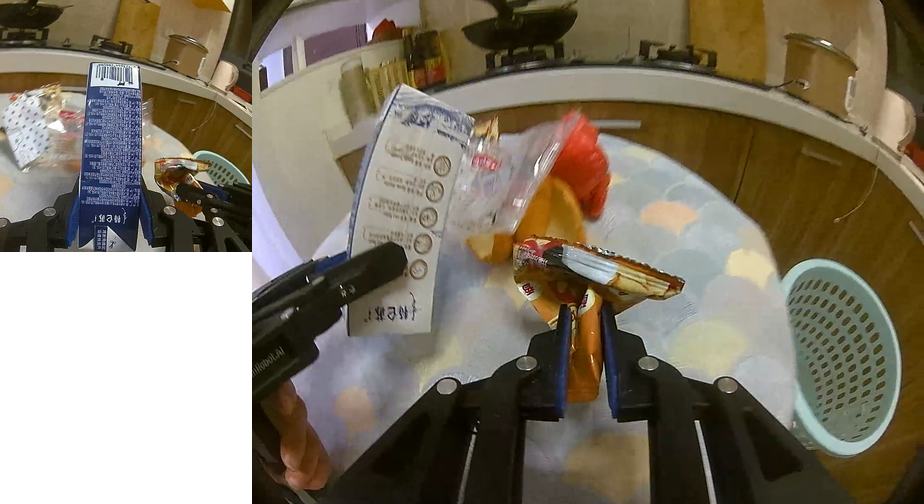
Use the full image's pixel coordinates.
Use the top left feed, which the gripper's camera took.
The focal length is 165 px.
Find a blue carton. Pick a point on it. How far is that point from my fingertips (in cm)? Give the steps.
Where the fingertips would meet: pixel (110, 182), depth ≈ 13.1 cm
Blue carton: pixel (112, 150), depth ≈ 9.9 cm
Ahead = object depth − fingertip depth = 9.9 − 13.1 = -3.2 cm
Right of the fingertips ≈ 0.1 cm
Down from the fingertips ≈ -2.8 cm
Distance = √(ahead² + right² + down²) = √((-3.2)² + 0.1² + (-2.8)²) = 4.3 cm
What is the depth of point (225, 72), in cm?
88.8
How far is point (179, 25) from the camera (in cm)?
101.7
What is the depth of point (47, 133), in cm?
18.8
